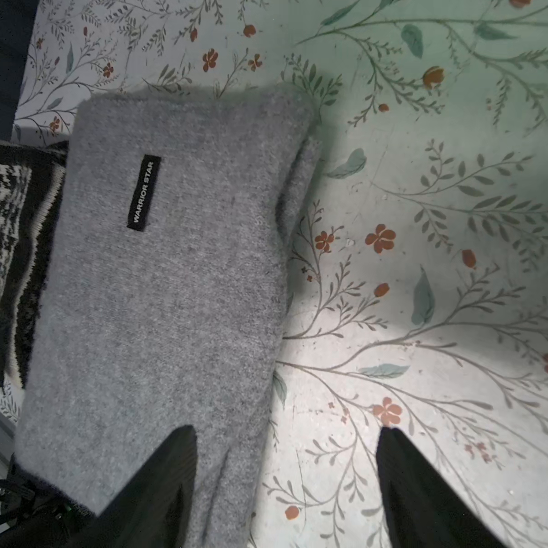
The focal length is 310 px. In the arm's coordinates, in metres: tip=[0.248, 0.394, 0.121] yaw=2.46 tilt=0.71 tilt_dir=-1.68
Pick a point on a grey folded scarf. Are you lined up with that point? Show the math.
Grey folded scarf: at (167, 294)
Where the gripper would land if it went straight down: (365, 378)
Offset right in the image ~ -0.115 m
Offset up in the image ~ 0.047 m
Image right, in the arm's axes = (cos(yaw), sin(yaw)) = (cos(2.46), sin(2.46)) = (-0.777, 0.630)
Image up, in the arm's axes = (-sin(yaw), cos(yaw)) = (-0.630, -0.777)
Move = offset right * image right + offset up * image up = -0.115 * (-0.777, 0.630) + 0.047 * (-0.630, -0.777) = (0.060, -0.109) m
New position = tip + move = (0.248, 0.394) + (0.060, -0.109) = (0.308, 0.285) m
Distance to move = sqrt(0.060**2 + (-0.109)**2) = 0.124 m
Lined up (within 0.02 m)? 0.124 >= 0.02, so no
